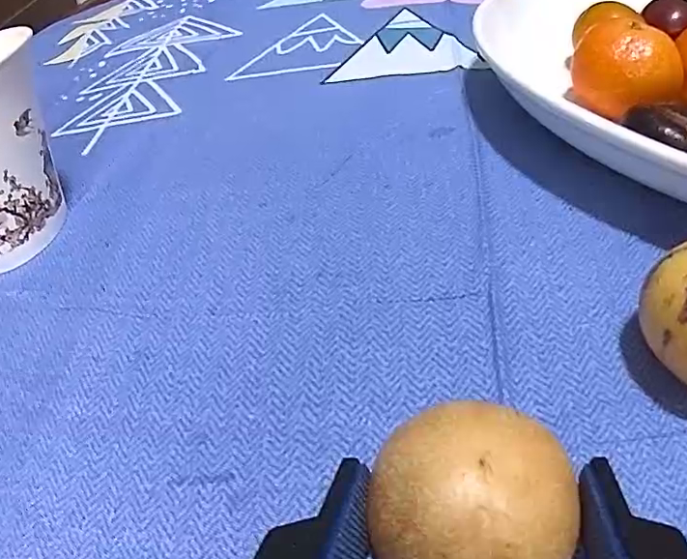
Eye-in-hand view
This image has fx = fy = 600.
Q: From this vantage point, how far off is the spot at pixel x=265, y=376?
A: Depth: 16.2 cm.
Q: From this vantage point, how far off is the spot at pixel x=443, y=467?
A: Depth: 10.2 cm.
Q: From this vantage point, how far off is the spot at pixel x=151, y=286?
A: Depth: 19.7 cm.
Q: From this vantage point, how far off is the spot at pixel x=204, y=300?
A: Depth: 18.8 cm.
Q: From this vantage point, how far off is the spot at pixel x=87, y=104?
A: Depth: 33.1 cm.
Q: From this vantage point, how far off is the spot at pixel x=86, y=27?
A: Depth: 44.9 cm.
